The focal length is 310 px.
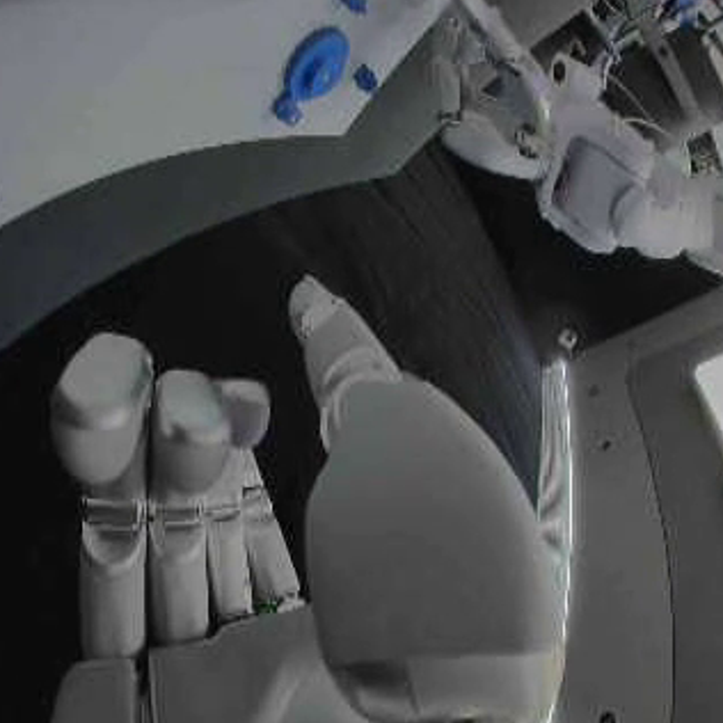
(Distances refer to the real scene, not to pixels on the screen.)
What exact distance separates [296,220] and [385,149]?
463 mm

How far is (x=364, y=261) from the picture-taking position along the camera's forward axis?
1.160 m

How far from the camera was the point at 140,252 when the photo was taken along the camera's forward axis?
0.249 metres

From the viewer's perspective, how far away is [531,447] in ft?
7.087

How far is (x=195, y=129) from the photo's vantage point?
0.622 ft

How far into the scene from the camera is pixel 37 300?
0.518 feet

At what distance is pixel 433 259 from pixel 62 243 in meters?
1.579

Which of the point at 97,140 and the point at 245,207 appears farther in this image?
the point at 245,207

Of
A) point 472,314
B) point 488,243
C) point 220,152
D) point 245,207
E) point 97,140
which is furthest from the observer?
point 488,243

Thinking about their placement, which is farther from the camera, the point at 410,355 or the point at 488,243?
the point at 488,243

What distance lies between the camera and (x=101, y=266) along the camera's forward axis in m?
0.210

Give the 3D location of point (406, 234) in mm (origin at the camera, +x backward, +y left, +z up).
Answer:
(-1440, -217, 481)

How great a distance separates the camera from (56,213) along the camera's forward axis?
0.433 ft

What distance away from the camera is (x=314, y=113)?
0.296 metres

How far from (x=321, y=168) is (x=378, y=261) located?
2.616 ft

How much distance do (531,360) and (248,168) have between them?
282.2 centimetres

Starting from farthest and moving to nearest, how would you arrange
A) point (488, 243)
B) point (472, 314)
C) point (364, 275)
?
point (488, 243) > point (472, 314) > point (364, 275)

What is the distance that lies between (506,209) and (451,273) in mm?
1303

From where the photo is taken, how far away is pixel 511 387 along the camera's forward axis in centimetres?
202.8

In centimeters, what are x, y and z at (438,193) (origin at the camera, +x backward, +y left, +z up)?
(-189.0, -50.2, 86.0)

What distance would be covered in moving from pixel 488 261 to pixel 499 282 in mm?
184

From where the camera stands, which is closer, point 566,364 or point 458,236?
point 458,236

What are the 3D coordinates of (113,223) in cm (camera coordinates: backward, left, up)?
(-19.0, 19.2, 10.0)
